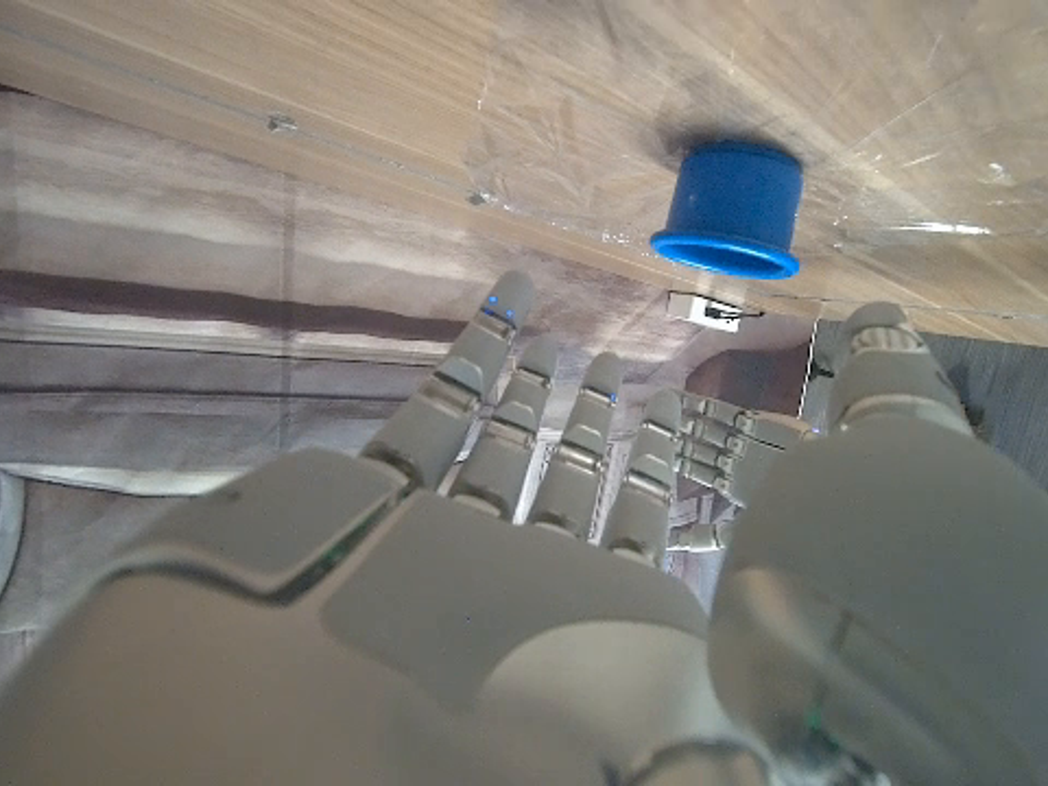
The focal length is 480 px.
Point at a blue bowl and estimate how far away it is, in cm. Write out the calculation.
Position in the image: (730, 232)
Edges: (721, 271), (746, 145)
Apparent size = sqrt((746 - 721)^2 + (271 - 145)^2) = 128 px
Real size: about 6.3 cm
Depth = focal length * real size / apparent size = 480 * 6.3 / 128 = 23.6 cm
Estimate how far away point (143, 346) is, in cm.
57.5
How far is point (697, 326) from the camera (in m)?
1.043
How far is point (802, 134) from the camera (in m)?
0.212
